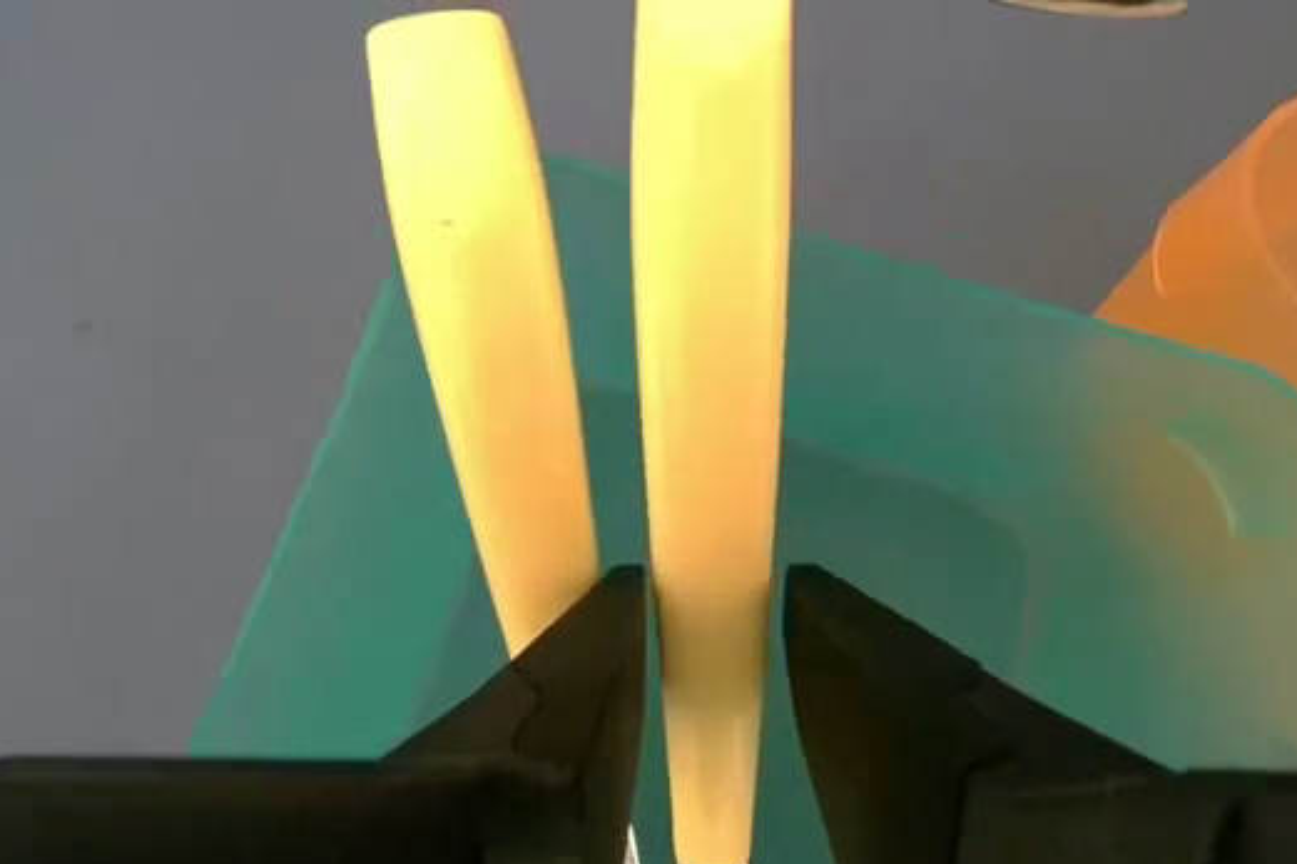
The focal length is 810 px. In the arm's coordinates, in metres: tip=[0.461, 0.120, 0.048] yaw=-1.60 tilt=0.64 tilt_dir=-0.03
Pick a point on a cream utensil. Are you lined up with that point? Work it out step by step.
Cream utensil: pixel (705, 424)
Spot straight below the gripper: (712, 597)
Offset right in the image ≈ -0.002 m
Offset up in the image ≈ 0.013 m
Image right, in the arm's axes = (cos(yaw), sin(yaw)) = (cos(-1.60), sin(-1.60)) = (-0.029, -1.000)
Image up, in the arm's axes = (-sin(yaw), cos(yaw)) = (1.000, -0.029)
Move = offset right × image right + offset up × image up = -0.002 × (-0.029, -1.000) + 0.013 × (1.000, -0.029) = (0.013, 0.002) m
Target = tip + move = (0.461, 0.120) + (0.013, 0.002) = (0.474, 0.122) m
Length of the move = √(0.013² + 0.002²) = 0.013 m
Lined up (within 0.02 m)? 0.013 < 0.02, so yes
